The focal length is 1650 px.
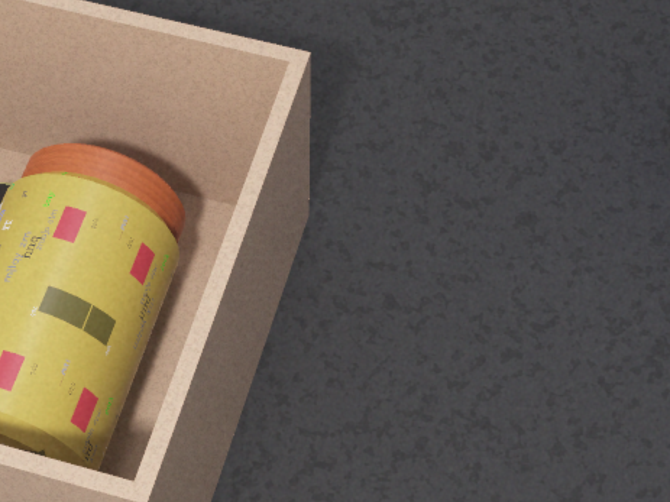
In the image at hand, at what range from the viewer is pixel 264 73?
66.1cm

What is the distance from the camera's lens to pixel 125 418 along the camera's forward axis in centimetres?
69.7

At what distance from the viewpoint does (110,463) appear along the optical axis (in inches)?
27.02

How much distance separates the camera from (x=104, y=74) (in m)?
0.693

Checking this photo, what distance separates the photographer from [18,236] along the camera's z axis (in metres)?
0.655

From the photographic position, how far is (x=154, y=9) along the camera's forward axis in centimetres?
81.7

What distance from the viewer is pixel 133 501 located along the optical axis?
55.3 cm

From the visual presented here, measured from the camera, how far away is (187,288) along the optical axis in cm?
73.1

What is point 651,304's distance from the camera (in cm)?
73.4
